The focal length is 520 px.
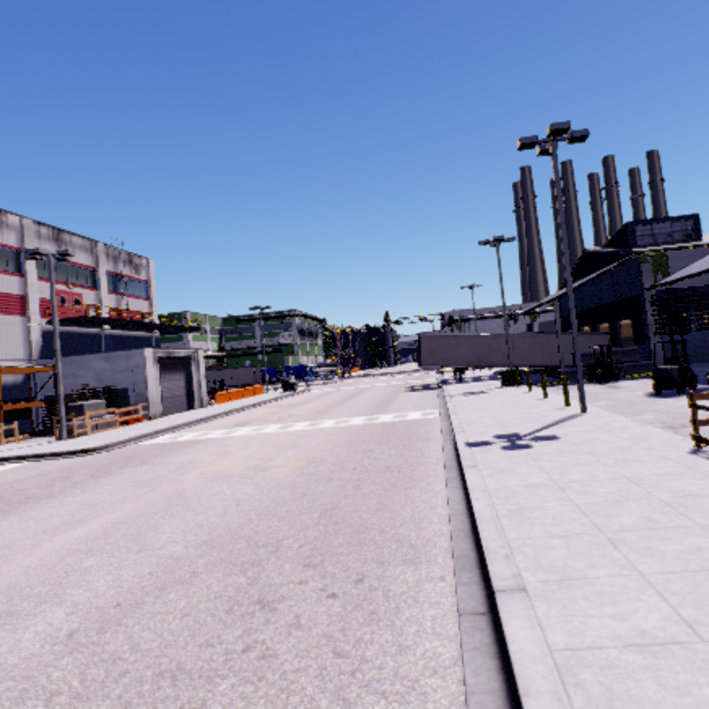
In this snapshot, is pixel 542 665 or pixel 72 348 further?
pixel 72 348

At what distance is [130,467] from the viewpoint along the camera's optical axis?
1872 cm

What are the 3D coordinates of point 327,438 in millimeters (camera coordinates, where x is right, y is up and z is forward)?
(-945, -3229, 20440)

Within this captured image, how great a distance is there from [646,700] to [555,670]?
65 cm

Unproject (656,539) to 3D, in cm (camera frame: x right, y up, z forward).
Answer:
(378, -230, 629)

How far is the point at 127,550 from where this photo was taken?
945cm

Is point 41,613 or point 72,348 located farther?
point 72,348

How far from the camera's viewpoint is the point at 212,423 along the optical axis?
32242 mm

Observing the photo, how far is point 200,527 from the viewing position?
33.8ft

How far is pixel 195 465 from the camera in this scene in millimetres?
17497

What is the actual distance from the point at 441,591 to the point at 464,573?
42cm

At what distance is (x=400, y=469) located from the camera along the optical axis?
13.3 metres

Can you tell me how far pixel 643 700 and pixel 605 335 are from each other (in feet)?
137

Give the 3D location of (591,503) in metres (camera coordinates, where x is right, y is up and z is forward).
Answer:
(3.73, -2.33, 7.97)

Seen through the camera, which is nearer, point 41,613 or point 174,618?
point 174,618

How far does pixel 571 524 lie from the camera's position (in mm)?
7176

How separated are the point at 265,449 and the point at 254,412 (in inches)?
737

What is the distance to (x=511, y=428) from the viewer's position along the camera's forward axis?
16.1 metres

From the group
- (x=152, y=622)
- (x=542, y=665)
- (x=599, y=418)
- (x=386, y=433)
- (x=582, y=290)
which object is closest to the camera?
(x=542, y=665)

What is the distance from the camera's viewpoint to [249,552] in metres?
8.56

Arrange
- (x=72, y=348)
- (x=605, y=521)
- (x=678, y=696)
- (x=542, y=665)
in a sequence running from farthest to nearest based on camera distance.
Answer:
(x=72, y=348) → (x=605, y=521) → (x=542, y=665) → (x=678, y=696)

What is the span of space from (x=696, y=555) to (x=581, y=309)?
45896 mm

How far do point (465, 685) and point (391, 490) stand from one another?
6.95m
